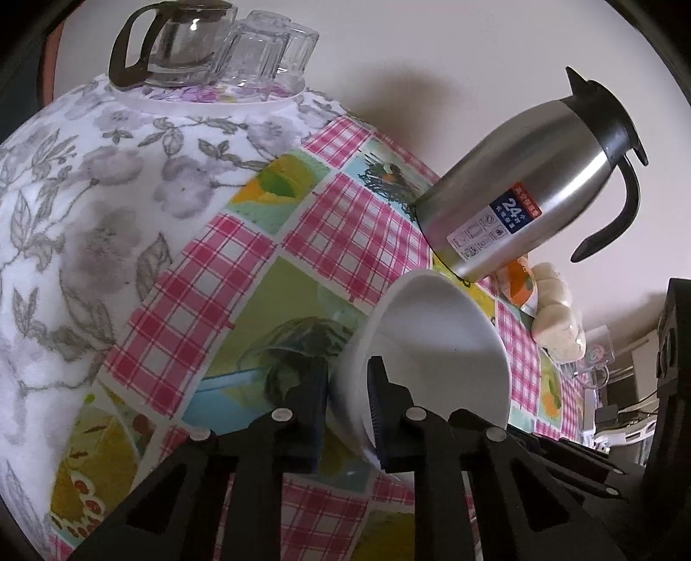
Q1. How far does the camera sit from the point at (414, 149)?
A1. ~14.2 inches

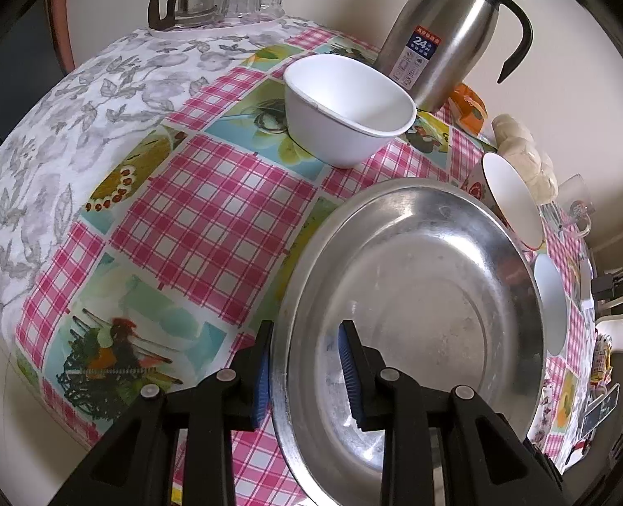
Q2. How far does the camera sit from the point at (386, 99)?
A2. ~8.0 inches

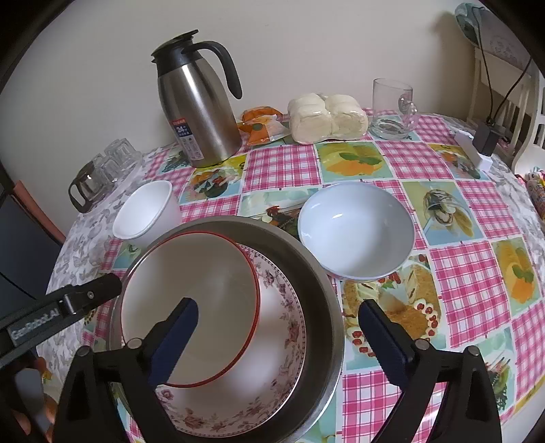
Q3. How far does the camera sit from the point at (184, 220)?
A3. ~12.3 inches

